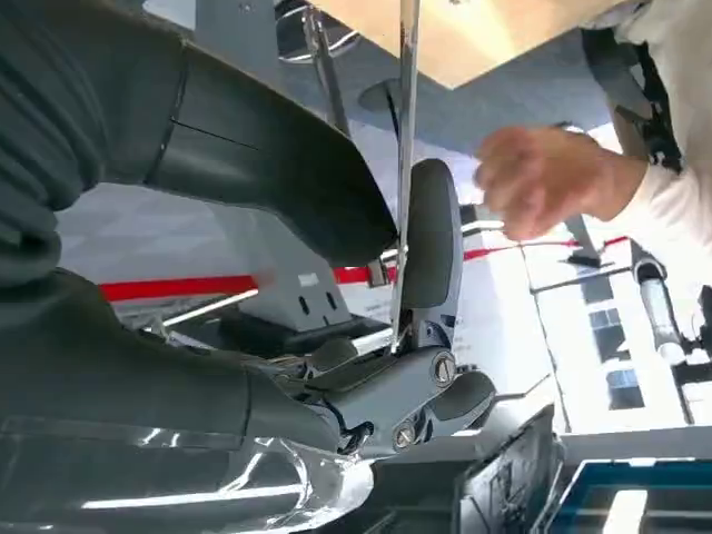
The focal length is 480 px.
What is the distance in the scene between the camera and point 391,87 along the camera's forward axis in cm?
232.2

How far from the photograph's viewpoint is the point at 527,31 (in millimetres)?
505

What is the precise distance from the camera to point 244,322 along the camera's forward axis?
1.272 m

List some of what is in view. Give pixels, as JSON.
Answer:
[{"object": "card", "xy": [406, 167]}]

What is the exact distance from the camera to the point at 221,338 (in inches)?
49.54

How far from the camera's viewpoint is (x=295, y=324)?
3.942ft

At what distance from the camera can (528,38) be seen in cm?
51.9

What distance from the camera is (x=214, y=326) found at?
1277 mm
